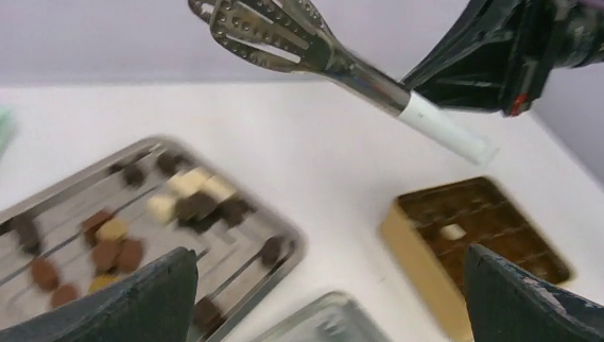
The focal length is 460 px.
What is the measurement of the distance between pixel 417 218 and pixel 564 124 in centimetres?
56.0

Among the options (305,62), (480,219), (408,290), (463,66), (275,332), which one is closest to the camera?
(305,62)

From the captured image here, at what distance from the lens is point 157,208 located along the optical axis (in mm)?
517

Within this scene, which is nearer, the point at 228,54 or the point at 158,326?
the point at 158,326

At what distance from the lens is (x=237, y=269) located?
1.635ft

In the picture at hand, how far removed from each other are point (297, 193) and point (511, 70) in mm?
337

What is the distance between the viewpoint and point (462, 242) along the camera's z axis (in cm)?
53.9

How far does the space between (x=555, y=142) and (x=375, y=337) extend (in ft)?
1.892

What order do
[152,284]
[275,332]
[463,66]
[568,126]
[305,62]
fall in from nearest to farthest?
[152,284] < [305,62] < [463,66] < [275,332] < [568,126]

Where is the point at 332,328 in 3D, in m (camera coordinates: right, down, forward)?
(0.033, 0.165, 0.470)

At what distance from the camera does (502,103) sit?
0.333m

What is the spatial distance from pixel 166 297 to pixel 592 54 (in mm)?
327

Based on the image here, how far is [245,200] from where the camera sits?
1.843 ft

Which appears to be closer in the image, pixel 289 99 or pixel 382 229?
pixel 382 229

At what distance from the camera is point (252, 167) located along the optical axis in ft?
2.011

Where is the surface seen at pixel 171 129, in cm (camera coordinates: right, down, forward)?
(-17.4, -5.5, 63.2)

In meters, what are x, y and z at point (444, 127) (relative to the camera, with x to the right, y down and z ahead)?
(0.104, -0.031, 0.329)

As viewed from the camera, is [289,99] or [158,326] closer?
[158,326]

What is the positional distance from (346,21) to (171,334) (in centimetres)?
72.2

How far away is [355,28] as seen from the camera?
79.0 cm

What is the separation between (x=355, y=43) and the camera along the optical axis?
0.812 meters

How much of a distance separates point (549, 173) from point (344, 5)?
445 millimetres

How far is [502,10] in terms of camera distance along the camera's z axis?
290 mm
